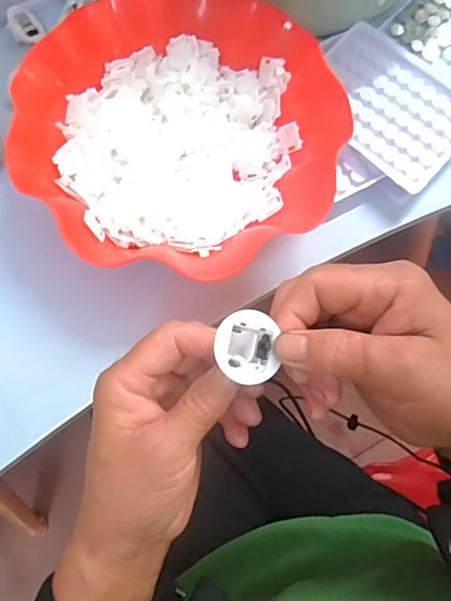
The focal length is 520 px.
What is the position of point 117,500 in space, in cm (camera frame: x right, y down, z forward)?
(-4.9, 9.1, 23.2)

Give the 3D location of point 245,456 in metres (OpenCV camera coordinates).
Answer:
(0.019, 0.148, 0.488)

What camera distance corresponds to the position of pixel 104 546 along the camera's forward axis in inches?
9.44

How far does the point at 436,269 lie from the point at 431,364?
105.2 centimetres

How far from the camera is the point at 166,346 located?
0.825 feet

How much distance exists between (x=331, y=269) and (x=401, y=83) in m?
0.258

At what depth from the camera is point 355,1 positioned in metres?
0.431

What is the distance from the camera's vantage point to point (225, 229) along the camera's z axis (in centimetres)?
38.0

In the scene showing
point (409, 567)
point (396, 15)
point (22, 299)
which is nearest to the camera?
point (409, 567)

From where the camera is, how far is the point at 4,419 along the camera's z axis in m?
0.344

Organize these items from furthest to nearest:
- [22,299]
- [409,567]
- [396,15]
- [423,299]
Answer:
[396,15] → [22,299] → [409,567] → [423,299]

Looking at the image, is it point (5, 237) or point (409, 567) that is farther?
point (5, 237)

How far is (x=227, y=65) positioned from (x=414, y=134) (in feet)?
0.509

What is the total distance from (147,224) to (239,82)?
0.460ft

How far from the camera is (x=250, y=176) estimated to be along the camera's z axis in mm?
412

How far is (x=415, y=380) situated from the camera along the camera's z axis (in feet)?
0.690

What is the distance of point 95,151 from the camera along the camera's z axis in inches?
14.70

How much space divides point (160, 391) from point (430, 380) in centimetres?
12.9

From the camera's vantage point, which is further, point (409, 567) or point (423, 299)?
point (409, 567)

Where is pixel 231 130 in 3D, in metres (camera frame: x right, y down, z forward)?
(0.004, -0.131, 0.408)

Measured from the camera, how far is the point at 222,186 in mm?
401

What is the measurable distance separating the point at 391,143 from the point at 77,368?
289 millimetres

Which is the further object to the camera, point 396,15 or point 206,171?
point 396,15
